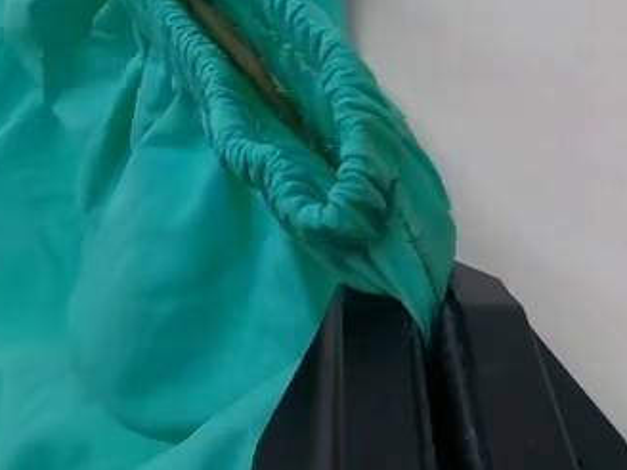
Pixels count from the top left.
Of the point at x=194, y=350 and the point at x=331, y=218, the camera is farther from the point at x=194, y=350.
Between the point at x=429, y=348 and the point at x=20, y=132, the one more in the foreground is the point at x=429, y=348.
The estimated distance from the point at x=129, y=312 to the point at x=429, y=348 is 11.8 centimetres.
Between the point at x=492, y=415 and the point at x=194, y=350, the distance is 11.8 centimetres.
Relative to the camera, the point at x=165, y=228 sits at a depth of 18.3 centimetres.
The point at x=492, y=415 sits 6.5 centimetres from the camera.
